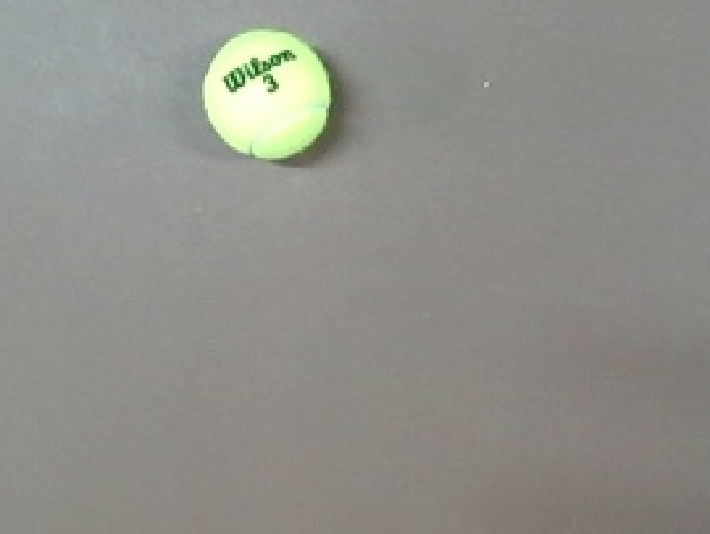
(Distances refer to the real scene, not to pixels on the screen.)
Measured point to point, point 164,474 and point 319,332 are 136 millimetres apart.
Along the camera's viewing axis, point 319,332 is 629 millimetres out.
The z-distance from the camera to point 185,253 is 632 millimetres.
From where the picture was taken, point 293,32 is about 616 millimetres away.
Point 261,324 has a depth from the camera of 632 millimetres.
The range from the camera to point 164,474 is 644 millimetres.
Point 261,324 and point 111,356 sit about 97 millimetres from each other.
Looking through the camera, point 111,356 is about 641 millimetres away.
